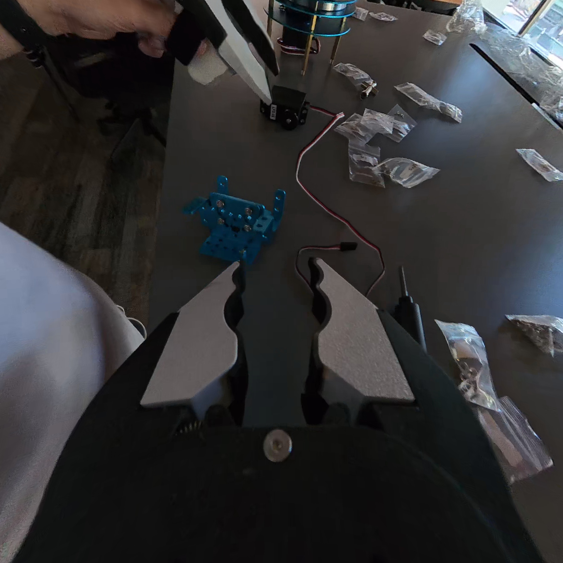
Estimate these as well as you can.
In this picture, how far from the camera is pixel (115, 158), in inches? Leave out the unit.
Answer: 59.8
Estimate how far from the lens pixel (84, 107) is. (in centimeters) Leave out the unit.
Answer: 178.1
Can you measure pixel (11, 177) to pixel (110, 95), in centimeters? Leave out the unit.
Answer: 83.3
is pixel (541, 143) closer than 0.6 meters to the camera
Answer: yes
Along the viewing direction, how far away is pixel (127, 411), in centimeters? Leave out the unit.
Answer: 6.0
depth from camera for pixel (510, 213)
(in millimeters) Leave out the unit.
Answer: 264
